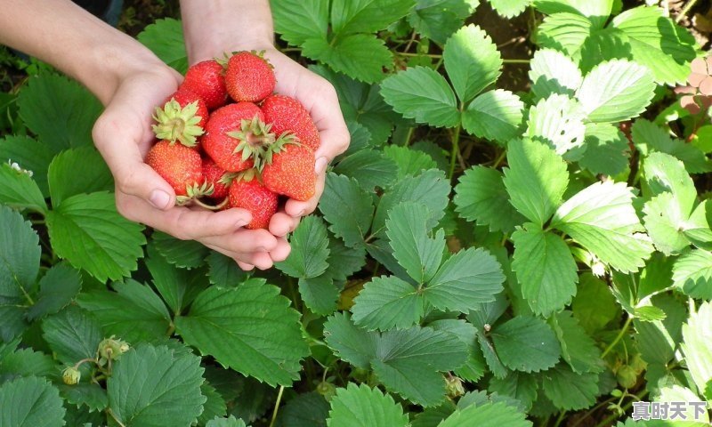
the ripe strawberry at pixel (236, 136) grasp width: 4.2 cm
the strawberry calyx at pixel (178, 123) grasp width: 3.5 cm
the green leaf at pixel (246, 332) grasp width: 6.4 cm
the pile of red strawberry at pixel (235, 139) grasp width: 11.8 cm
estimated depth of the leaf stem at pixel (618, 337): 84.3 cm
